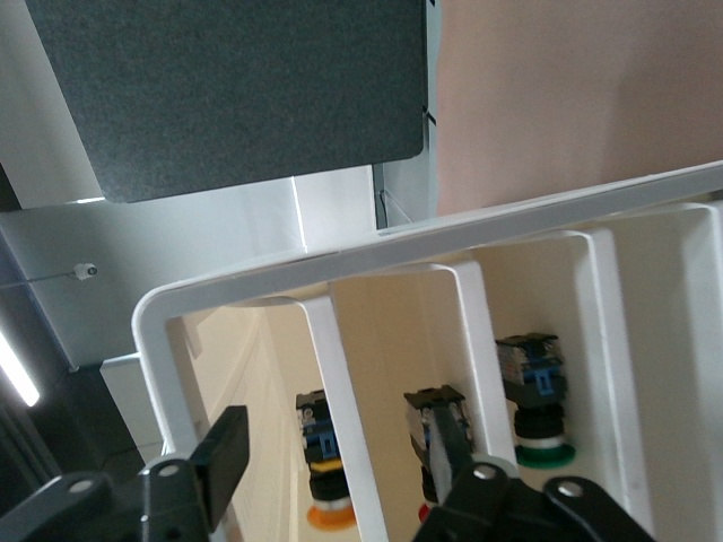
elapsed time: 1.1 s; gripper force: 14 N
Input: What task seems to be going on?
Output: Picking or sorting push-button switches
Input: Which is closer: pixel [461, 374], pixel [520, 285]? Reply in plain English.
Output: Pixel [461, 374] is nearer.
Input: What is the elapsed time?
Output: The elapsed time is 1.1 s.
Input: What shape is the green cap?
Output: Round, like a disc
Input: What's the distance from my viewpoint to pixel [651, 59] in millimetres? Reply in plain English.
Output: That's 264 millimetres.
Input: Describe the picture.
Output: A black robot gripper is in front of a white divided tray holding push-button switches with differently coloured caps, with a grey panel and ceiling behind.
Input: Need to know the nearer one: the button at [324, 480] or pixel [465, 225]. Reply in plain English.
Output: The closer one is pixel [465, 225].
